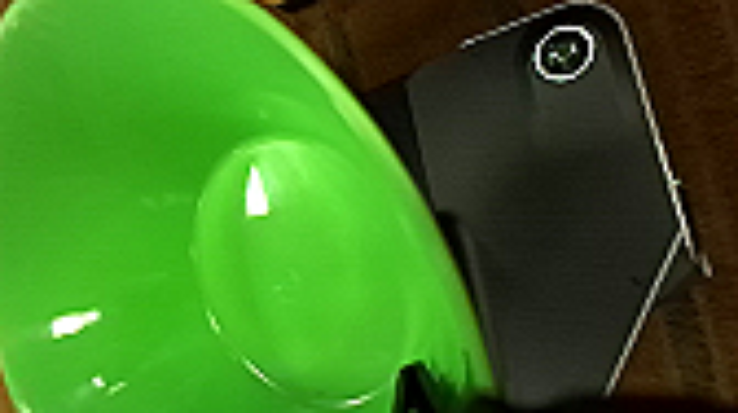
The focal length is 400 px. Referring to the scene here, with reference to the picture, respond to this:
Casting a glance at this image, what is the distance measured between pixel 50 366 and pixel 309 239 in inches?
4.44

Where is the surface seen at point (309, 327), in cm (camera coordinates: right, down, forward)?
(-2.4, 4.9, 16.2)

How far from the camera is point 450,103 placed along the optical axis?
0.460 m

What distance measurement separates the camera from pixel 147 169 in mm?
159

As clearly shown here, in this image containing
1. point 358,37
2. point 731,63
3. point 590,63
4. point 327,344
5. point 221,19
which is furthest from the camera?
point 358,37

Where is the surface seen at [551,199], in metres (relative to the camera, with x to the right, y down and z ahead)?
(0.188, -0.007, 0.407)

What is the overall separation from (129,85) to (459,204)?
372 millimetres

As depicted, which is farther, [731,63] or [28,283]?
[731,63]

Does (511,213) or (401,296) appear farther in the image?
(511,213)

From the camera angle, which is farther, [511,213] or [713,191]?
[713,191]

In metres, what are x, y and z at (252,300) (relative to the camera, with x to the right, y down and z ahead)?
(-0.049, 0.041, 0.170)

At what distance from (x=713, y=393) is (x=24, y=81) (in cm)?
88.7

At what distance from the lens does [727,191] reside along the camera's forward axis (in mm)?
577

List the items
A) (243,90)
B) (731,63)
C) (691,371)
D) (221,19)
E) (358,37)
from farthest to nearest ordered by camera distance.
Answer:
(358,37) > (691,371) > (731,63) > (243,90) > (221,19)

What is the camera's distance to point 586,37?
14.99 inches

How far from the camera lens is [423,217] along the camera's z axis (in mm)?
86

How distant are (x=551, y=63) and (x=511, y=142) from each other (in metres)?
0.086

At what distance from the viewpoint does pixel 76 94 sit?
13.5 cm

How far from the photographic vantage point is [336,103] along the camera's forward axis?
0.305 feet

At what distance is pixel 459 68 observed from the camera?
45.3 centimetres

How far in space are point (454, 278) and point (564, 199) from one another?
361 millimetres

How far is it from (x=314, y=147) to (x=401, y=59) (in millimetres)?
679

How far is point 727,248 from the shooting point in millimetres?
587
